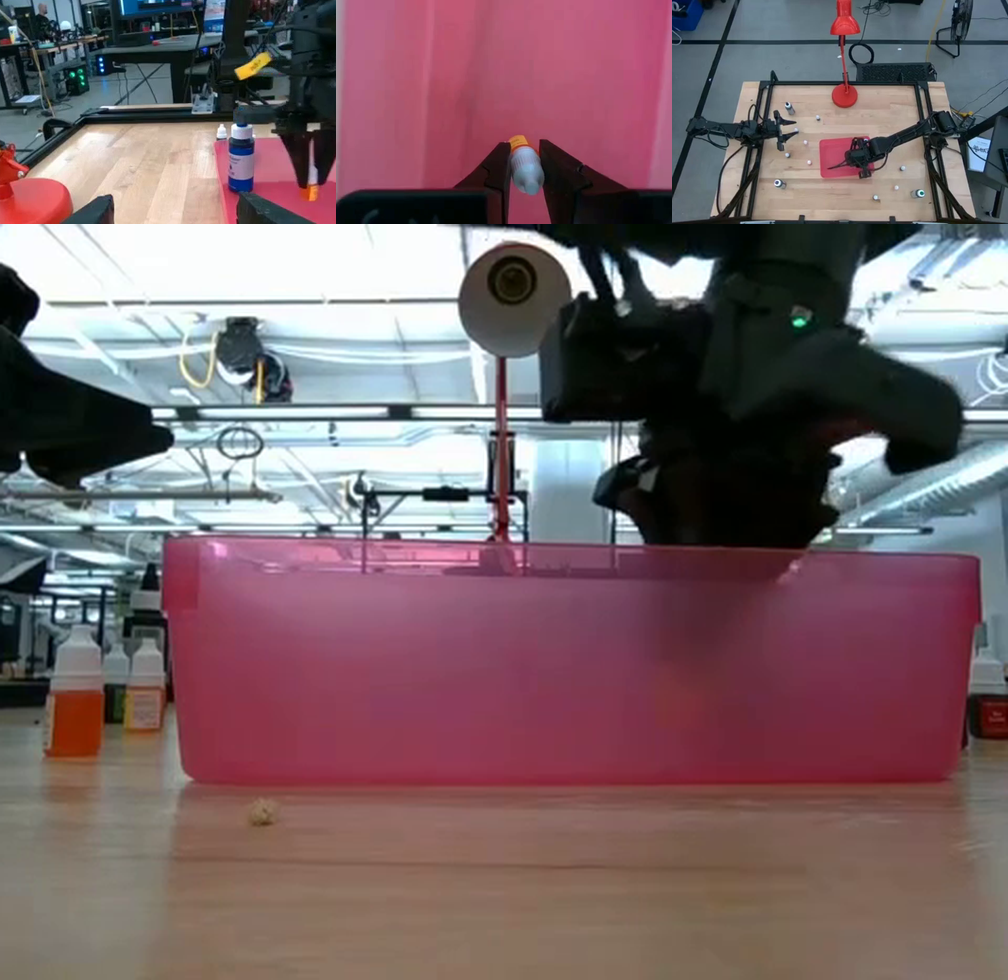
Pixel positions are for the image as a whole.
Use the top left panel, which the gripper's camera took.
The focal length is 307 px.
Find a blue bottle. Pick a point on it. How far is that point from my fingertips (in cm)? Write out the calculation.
Where the fingertips would meet: pixel (173, 201), depth ~ 11.0 cm
Blue bottle: pixel (241, 157), depth ~ 41.4 cm
Ahead = object depth - fingertip depth = 41.4 - 11.0 = 30.4 cm
Right of the fingertips ~ 12.1 cm
Down from the fingertips ~ -0.6 cm
Straight-line distance = sqrt(ahead**2 + right**2 + down**2) = sqrt(30.4**2 + 12.1**2 + (-0.6)**2) = 32.7 cm
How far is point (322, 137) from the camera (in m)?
0.350
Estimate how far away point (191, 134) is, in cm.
66.5
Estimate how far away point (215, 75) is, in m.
0.693
